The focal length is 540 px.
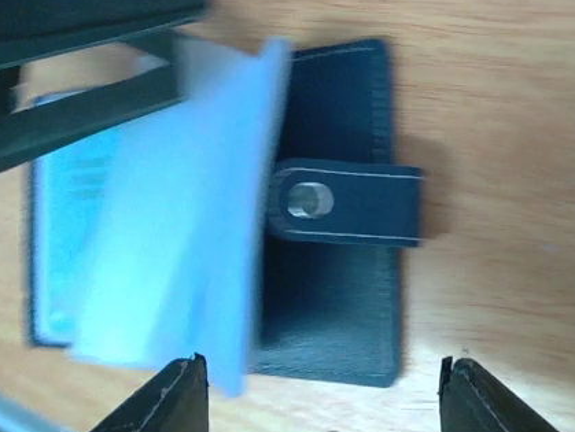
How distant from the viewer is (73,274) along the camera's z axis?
0.21 m

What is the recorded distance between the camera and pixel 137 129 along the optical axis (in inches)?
7.20

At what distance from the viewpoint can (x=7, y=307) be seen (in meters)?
0.25

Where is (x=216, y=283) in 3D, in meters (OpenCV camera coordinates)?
(-0.021, 0.020, 0.163)

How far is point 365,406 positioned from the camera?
0.17 m

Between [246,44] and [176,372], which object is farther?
[246,44]

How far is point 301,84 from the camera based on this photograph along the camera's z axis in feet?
0.56

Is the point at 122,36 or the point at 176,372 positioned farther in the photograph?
the point at 122,36

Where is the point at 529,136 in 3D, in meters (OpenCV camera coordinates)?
(0.065, -0.022, 0.141)

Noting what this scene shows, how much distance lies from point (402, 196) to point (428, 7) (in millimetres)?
57

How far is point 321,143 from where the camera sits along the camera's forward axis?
0.17 meters

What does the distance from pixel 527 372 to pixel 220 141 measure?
0.11 meters

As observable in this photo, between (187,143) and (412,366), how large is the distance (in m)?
0.10

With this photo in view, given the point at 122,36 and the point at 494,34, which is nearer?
the point at 122,36

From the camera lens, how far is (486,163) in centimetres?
14.7

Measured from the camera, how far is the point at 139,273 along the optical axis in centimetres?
18.3

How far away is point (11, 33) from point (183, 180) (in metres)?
0.08

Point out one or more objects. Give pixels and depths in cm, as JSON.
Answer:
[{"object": "holder", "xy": [331, 296], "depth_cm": 16.6}]
